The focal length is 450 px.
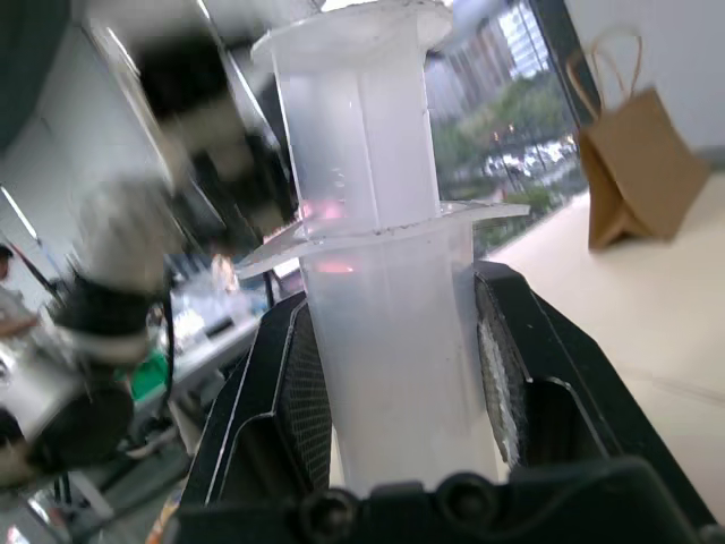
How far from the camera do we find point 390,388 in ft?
0.273

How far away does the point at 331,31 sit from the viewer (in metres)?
0.074

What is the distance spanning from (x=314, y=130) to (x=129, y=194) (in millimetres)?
211

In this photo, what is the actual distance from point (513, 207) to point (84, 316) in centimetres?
28.2

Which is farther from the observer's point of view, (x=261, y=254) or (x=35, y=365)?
(x=35, y=365)

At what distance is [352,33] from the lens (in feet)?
0.244

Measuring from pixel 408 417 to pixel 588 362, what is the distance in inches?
1.38

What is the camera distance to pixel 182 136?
0.632ft

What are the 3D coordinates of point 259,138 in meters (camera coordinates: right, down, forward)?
(-0.043, -0.059, 0.199)

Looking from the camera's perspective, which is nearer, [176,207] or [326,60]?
[326,60]

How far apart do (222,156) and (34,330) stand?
0.198m

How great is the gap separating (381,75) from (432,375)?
5.4cm

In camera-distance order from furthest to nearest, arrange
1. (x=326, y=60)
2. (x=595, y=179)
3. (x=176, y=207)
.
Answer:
(x=595, y=179) → (x=176, y=207) → (x=326, y=60)

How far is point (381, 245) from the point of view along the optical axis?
78mm

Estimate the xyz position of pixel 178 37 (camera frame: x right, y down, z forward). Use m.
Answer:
(-0.072, -0.094, 0.178)

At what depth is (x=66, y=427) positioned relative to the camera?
0.288m

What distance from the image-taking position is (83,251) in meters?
0.258

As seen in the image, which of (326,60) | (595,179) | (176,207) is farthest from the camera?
(595,179)

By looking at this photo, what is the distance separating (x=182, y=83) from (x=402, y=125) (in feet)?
0.482

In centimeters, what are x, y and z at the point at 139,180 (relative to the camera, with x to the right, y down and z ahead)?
(-12.3, -5.2, 25.2)

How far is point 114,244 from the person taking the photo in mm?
261

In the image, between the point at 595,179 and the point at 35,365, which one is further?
the point at 595,179

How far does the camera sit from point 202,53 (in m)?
0.186
